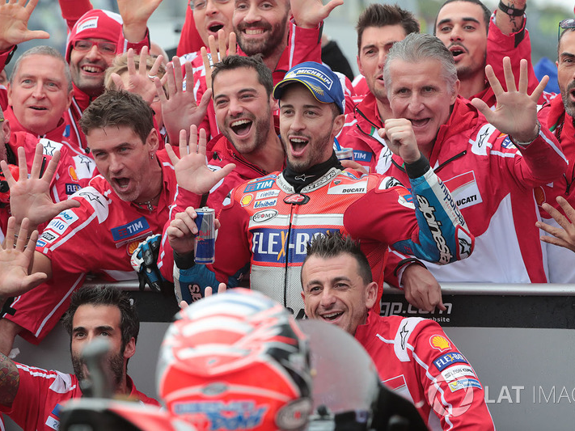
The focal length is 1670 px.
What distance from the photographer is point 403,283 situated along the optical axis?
26.2 ft

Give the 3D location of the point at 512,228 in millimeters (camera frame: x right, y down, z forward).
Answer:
(1160, 67, 8624)

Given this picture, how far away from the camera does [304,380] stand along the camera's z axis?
10.1 ft

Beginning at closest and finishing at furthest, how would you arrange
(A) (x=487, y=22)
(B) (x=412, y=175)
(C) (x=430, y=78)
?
(B) (x=412, y=175), (C) (x=430, y=78), (A) (x=487, y=22)

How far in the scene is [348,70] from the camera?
552 inches

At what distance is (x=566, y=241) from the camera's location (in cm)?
768

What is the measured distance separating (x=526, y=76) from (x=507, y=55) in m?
2.84

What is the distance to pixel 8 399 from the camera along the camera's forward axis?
321 inches

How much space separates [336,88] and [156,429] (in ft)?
19.0

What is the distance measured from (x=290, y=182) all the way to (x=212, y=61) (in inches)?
112

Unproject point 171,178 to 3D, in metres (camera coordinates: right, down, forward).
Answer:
(-0.65, -0.21, 9.36)

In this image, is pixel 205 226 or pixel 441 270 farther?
pixel 441 270

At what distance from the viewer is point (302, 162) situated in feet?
26.9

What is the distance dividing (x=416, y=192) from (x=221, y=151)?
2768 millimetres

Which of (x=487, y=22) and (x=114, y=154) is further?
(x=487, y=22)

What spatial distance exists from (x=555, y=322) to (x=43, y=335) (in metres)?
2.82

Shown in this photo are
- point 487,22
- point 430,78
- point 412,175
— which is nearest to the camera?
point 412,175

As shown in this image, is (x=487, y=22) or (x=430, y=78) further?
(x=487, y=22)

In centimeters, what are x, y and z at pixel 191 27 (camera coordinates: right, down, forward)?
(-79, -153, 1368)

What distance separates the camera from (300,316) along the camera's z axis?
25.4ft

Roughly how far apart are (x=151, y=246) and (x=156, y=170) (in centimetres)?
108

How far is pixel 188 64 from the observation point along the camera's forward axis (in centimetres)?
1011

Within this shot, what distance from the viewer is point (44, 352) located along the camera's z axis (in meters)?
9.03
